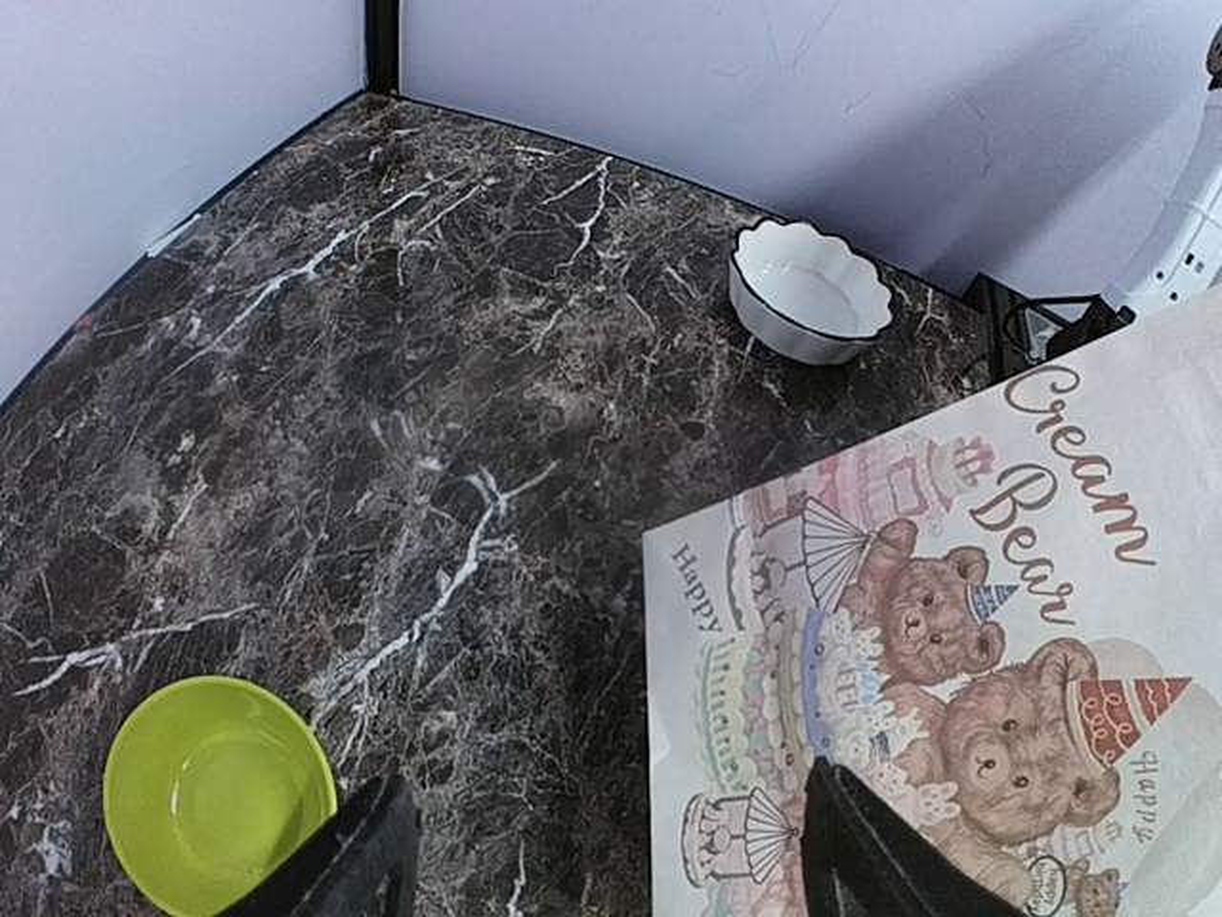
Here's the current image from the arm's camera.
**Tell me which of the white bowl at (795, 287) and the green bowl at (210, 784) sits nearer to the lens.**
The green bowl

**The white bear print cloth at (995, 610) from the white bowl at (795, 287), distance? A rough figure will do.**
38 cm

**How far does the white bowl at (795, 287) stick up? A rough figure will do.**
4 cm

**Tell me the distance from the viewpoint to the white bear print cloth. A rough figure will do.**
17 cm

